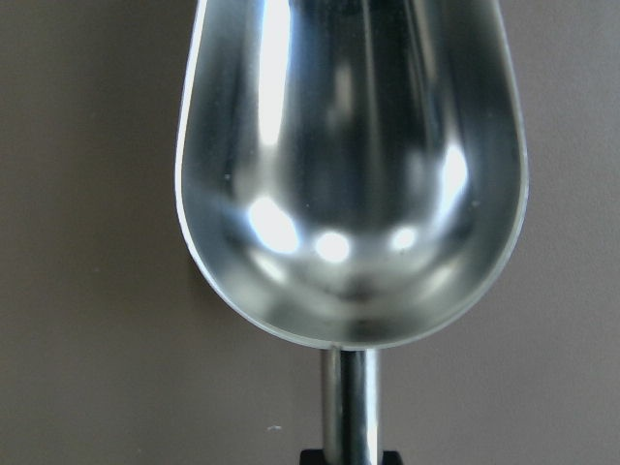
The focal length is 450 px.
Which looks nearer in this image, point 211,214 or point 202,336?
point 211,214

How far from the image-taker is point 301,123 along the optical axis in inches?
5.44

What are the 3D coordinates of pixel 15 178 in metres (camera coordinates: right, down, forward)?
(-0.110, -0.020, 0.167)

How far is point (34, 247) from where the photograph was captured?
0.171 metres

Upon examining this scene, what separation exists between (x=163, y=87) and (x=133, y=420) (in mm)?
134

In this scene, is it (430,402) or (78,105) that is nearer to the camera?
(78,105)

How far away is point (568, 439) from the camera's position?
18.5 centimetres

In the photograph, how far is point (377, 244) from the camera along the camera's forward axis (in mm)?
138

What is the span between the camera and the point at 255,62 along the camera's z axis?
0.444 ft

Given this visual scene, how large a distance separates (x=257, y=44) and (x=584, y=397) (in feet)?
0.604

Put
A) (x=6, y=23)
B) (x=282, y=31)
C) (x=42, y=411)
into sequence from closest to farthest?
1. (x=282, y=31)
2. (x=6, y=23)
3. (x=42, y=411)

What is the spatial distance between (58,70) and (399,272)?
0.455ft

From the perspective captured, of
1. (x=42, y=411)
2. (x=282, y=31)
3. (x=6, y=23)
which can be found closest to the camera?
(x=282, y=31)

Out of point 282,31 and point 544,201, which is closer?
point 282,31

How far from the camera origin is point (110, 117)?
6.41 inches

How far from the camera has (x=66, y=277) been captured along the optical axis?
0.174 meters

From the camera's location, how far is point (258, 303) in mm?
130

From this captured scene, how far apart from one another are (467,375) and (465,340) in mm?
15

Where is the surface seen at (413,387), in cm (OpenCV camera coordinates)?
(4.1, 6.3, 18.1)

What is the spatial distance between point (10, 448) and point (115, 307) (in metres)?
0.079

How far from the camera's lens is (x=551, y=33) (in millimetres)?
157

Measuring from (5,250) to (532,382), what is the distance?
214 millimetres

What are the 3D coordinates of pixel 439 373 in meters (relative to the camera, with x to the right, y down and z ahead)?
(0.051, 0.057, 0.180)
